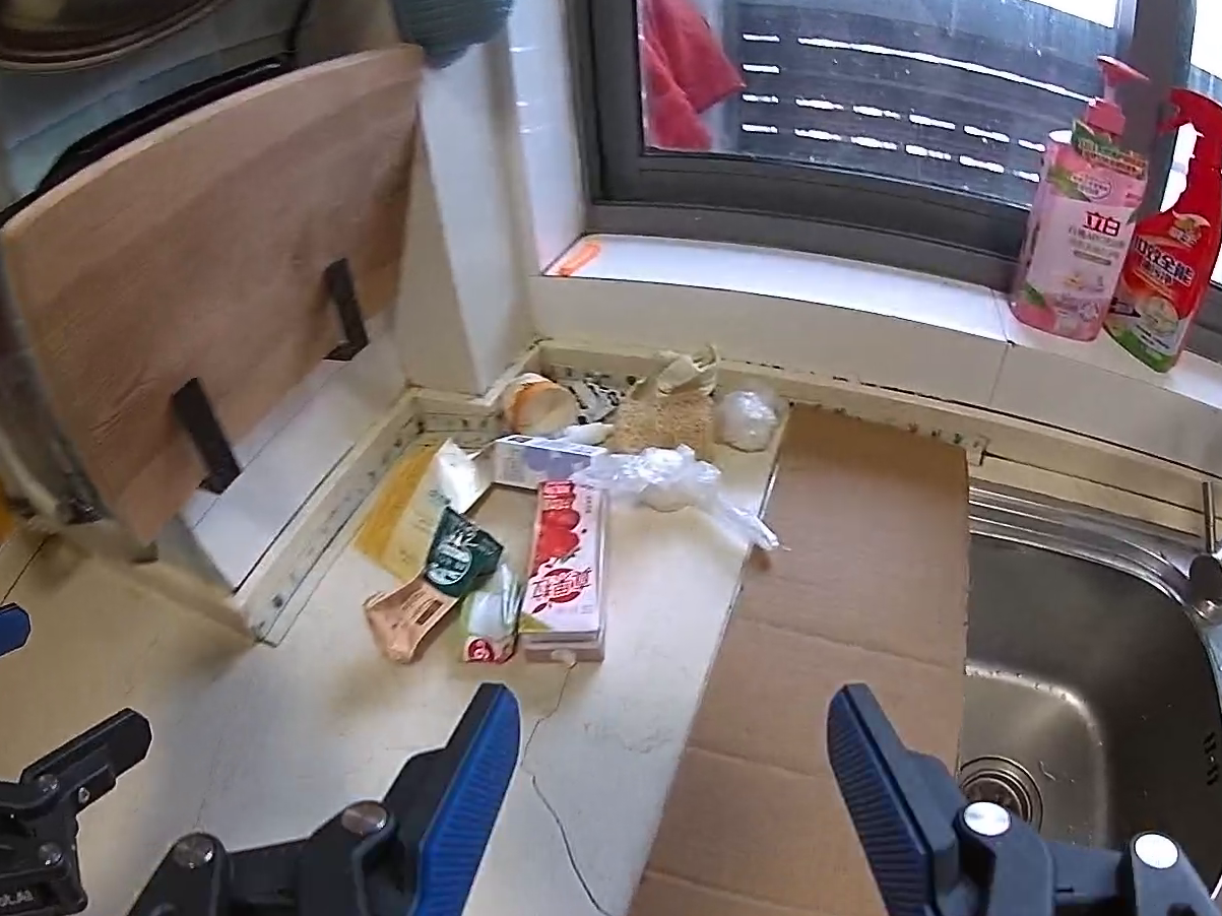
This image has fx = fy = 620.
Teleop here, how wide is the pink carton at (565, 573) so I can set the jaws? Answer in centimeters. 4.9 centimeters
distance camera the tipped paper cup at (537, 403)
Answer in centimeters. 50.0 centimeters
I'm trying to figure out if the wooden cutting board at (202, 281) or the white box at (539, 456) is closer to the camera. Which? The wooden cutting board
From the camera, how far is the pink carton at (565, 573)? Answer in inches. 15.4 inches
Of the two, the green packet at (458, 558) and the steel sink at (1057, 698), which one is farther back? The steel sink
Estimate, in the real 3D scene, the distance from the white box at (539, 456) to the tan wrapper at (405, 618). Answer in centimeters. 16.0 centimeters
